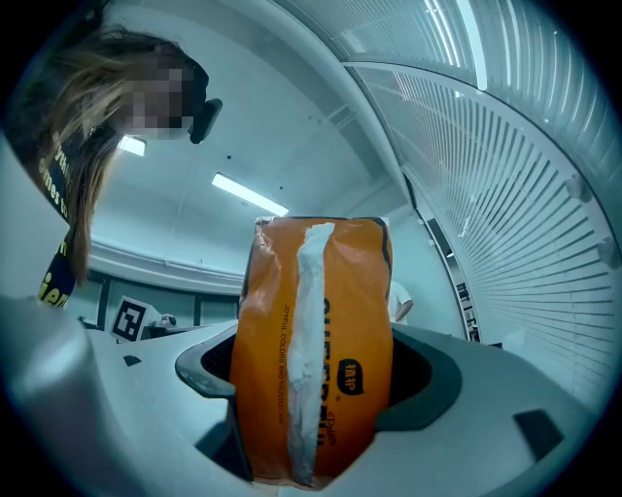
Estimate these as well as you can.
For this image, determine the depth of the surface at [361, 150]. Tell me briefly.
Estimated at 2.29 metres.

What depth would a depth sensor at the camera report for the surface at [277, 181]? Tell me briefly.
About 2.49 metres from the camera.

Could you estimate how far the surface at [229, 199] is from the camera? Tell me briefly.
2.50 metres.

